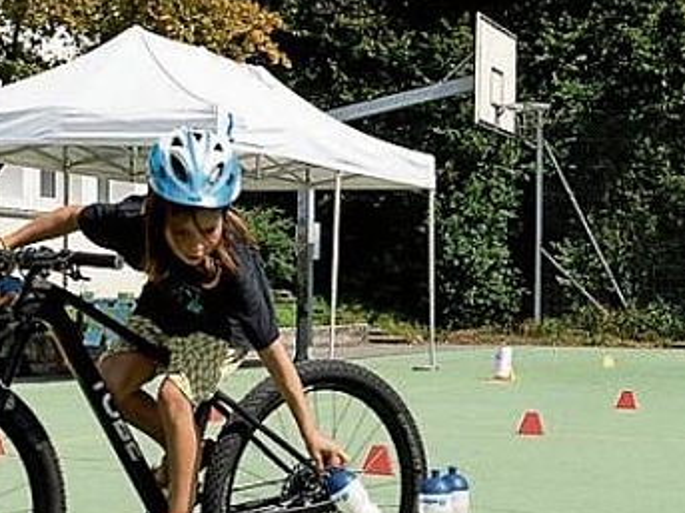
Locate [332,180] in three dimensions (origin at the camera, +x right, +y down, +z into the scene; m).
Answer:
(-0.09, -0.71, 18.56)

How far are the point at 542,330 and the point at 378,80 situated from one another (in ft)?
22.6

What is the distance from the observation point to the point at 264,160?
685 inches

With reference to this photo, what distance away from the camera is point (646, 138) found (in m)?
29.8

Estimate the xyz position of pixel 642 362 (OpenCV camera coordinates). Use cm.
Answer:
(360, 127, 2362)

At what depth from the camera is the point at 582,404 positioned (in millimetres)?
15698

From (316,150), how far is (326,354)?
29.9 feet

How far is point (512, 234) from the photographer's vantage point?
102 ft

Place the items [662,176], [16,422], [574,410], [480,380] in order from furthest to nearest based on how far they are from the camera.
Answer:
[662,176] → [480,380] → [574,410] → [16,422]

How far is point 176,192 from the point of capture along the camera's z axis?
193 inches

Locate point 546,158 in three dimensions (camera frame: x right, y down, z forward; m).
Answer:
(3.17, -1.52, 30.69)

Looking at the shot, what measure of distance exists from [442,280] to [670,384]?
482 inches

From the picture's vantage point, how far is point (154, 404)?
519cm

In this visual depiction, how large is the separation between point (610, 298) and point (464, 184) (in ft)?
10.8

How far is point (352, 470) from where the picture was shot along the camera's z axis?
210 inches

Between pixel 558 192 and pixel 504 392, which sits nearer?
pixel 504 392

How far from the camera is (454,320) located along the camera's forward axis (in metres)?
30.9

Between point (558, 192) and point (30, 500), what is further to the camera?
point (558, 192)

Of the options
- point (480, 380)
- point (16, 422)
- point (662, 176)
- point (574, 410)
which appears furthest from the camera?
point (662, 176)

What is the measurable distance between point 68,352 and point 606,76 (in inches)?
1136

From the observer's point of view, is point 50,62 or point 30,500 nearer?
point 30,500

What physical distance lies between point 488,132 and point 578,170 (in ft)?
5.85

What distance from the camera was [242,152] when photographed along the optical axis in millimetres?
15777
